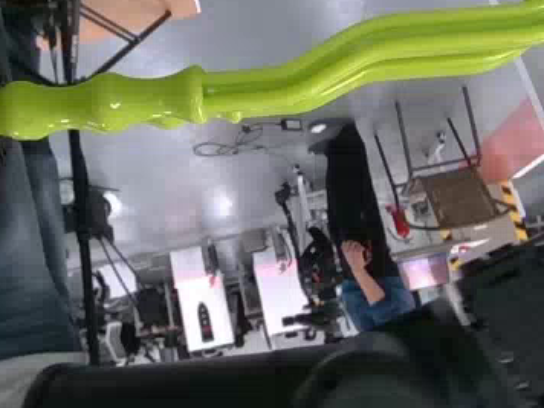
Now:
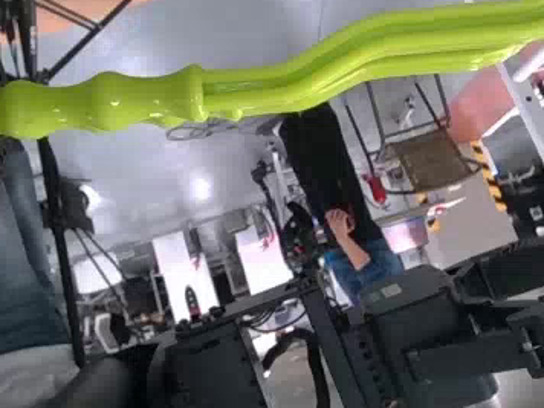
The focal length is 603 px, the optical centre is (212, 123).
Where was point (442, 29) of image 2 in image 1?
moved
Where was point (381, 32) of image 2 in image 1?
moved
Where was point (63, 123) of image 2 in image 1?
moved
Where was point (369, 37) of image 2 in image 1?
moved
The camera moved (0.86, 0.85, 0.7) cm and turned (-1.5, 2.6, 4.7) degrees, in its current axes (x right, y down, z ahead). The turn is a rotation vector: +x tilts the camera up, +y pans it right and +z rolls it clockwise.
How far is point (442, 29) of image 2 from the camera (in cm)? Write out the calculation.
Match in image 1: it moved, so can't triangulate
Depth ≈ 15.0 cm
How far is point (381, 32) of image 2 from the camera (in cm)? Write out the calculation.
Match in image 1: it moved, so can't triangulate
Depth ≈ 15.2 cm
